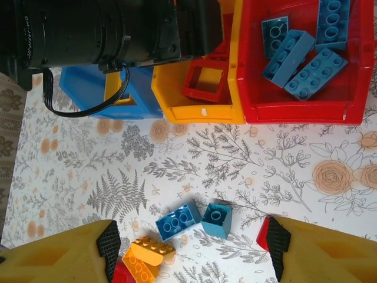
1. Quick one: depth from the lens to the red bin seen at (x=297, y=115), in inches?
10.0 in
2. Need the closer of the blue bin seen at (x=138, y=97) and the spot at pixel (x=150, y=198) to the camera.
the blue bin seen at (x=138, y=97)
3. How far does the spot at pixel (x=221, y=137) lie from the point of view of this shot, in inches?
13.3 in
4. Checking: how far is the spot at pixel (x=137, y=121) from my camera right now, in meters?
0.426 m
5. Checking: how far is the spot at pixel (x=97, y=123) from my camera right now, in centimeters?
48.3 cm
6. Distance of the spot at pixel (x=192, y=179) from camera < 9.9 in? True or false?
false
